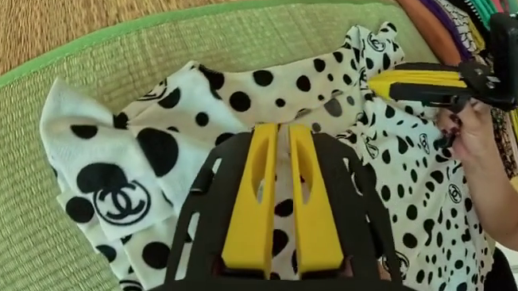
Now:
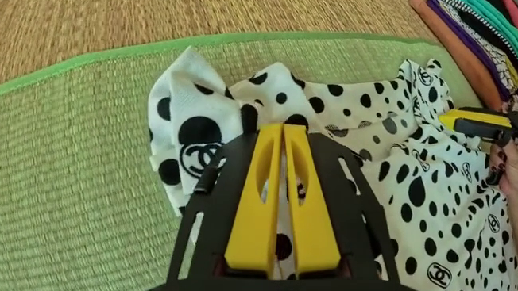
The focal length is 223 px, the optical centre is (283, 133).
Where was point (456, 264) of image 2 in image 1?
[414, 247]
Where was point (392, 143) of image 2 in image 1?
[337, 128]
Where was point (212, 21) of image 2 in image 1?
[111, 9]
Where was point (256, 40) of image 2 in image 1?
[161, 23]
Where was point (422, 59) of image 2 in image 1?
[374, 21]
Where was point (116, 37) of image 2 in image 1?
[13, 54]
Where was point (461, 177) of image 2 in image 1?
[417, 150]
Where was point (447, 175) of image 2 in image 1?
[401, 152]
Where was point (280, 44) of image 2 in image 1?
[192, 24]
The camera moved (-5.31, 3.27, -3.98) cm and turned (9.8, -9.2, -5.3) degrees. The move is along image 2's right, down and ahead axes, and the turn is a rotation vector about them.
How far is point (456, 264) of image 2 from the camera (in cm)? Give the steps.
Same point in image 1: (414, 247)
Lens distortion: too large to triangulate
Depth ≈ 24.9 cm
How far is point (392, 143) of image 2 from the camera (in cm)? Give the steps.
Same point in image 1: (337, 128)
Lens distortion: too large to triangulate
Depth ≈ 31.3 cm
